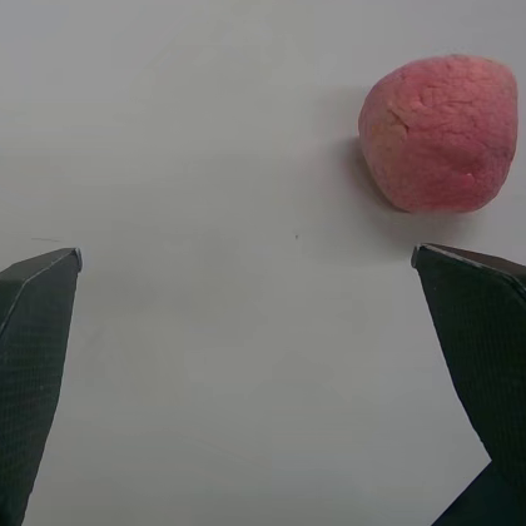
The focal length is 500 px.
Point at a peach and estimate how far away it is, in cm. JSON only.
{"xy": [441, 133], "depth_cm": 17.9}
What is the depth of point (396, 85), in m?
0.194
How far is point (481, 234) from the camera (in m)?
0.204
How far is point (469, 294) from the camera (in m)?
0.082
